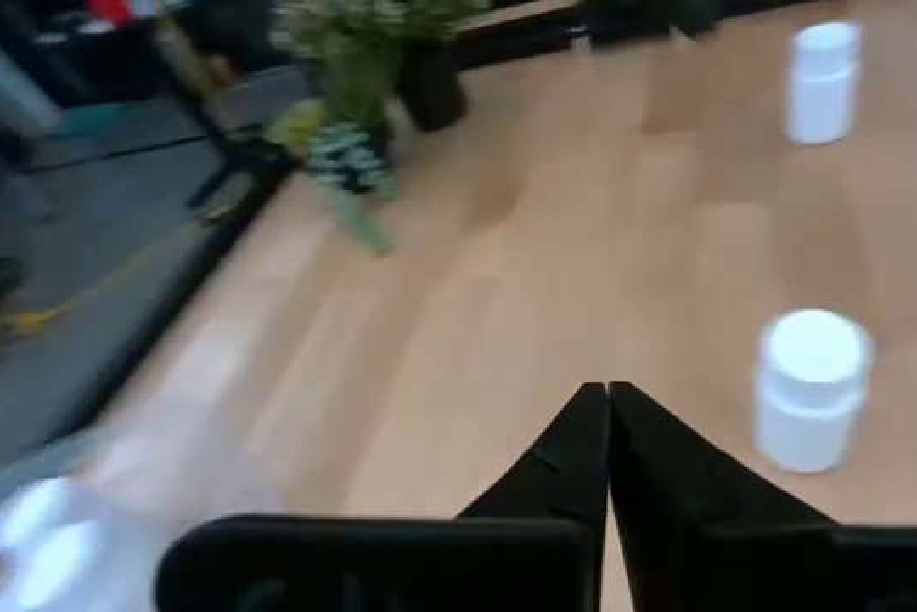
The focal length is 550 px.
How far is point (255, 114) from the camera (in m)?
3.169
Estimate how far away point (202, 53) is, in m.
3.495
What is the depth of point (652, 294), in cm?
34.5
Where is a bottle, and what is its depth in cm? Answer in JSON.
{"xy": [822, 96], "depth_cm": 37.3}
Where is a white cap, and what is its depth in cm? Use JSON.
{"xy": [829, 41], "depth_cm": 35.6}
